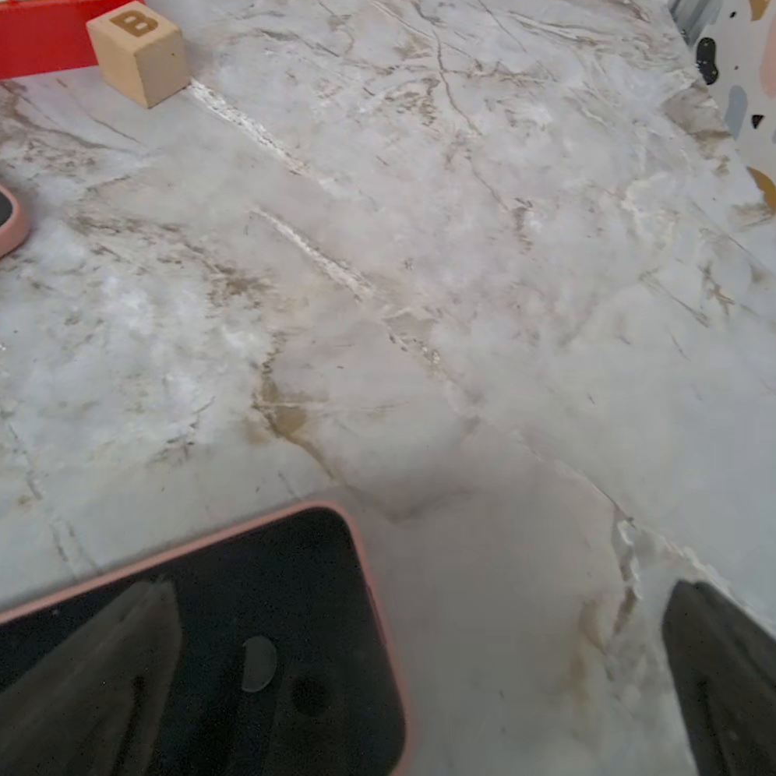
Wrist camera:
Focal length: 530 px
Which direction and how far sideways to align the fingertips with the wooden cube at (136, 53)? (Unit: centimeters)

13.4 to the left

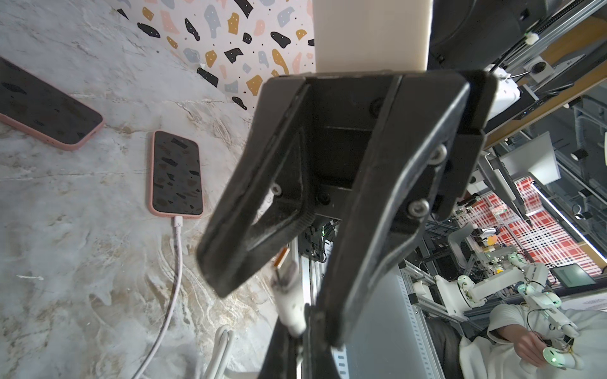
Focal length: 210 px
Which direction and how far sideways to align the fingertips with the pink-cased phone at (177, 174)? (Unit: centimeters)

19.7 to the left

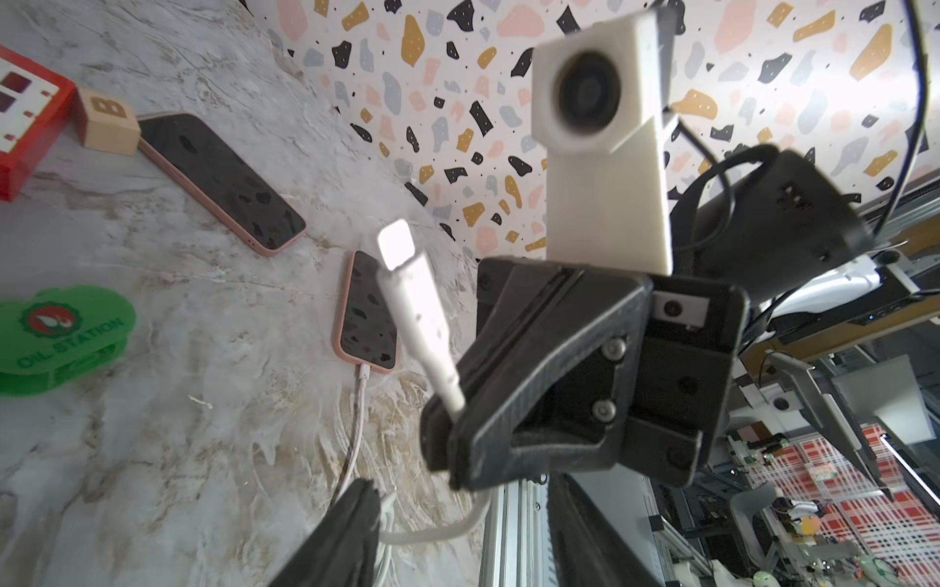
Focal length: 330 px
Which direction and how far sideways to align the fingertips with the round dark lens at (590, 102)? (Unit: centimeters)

4.1 to the right

